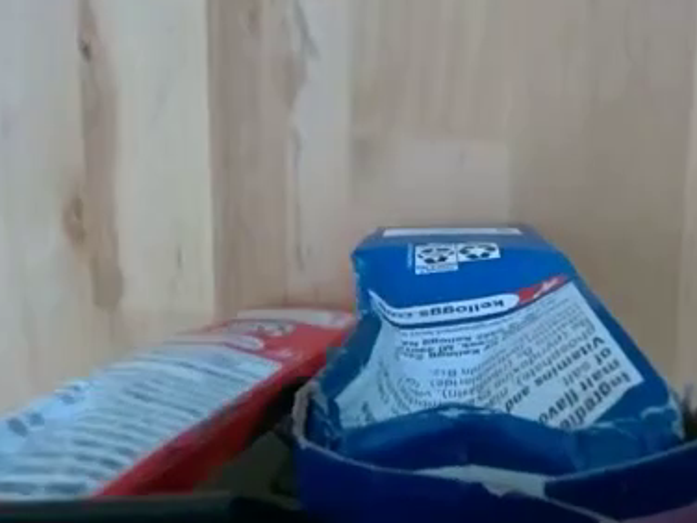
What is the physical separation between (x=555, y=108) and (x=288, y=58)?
7.9 centimetres

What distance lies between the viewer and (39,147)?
0.217m

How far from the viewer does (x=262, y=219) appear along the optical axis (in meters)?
0.192

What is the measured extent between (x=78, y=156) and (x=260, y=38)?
0.077 m

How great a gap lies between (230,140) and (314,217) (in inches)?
1.42

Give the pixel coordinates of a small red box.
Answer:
(88, 421)

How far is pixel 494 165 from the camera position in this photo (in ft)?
0.543

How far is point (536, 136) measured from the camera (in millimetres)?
161

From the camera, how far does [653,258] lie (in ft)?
0.508

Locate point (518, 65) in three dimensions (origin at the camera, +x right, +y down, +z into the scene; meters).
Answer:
(0.046, -0.053, 0.160)

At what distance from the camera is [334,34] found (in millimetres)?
175

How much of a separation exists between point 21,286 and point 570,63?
0.202 meters

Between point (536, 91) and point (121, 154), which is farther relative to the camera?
point (121, 154)

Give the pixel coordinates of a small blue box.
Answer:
(492, 368)

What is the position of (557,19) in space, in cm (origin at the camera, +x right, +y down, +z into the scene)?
(5.5, -6.4, 15.5)

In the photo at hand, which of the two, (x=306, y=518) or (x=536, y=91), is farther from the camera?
(x=536, y=91)

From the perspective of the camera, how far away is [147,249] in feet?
0.683

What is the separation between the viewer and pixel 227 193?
195 millimetres

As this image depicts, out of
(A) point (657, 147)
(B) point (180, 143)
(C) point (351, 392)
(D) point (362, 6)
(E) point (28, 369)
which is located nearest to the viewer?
(C) point (351, 392)
